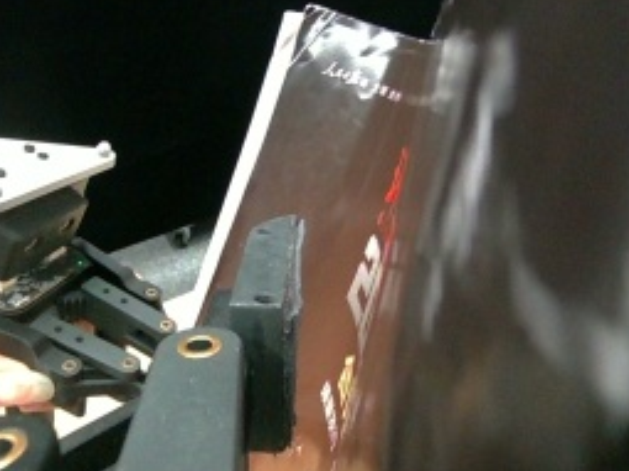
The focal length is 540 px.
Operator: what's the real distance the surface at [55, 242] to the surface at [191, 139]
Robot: I get 121.6 cm.
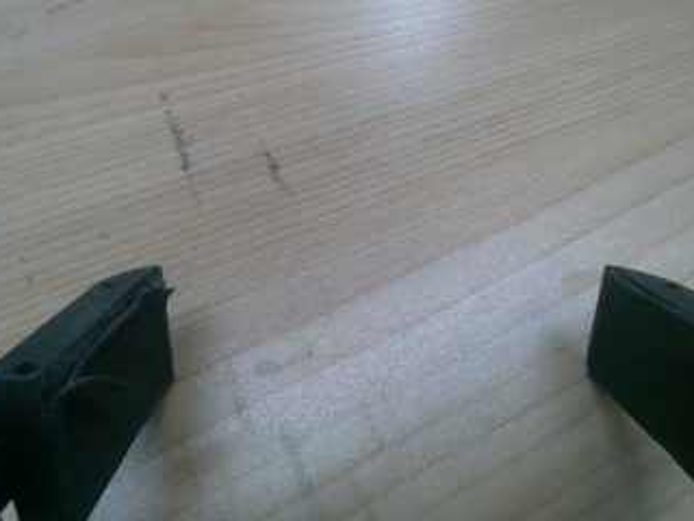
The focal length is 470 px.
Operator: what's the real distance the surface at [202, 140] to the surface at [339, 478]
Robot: I get 9.2 cm.
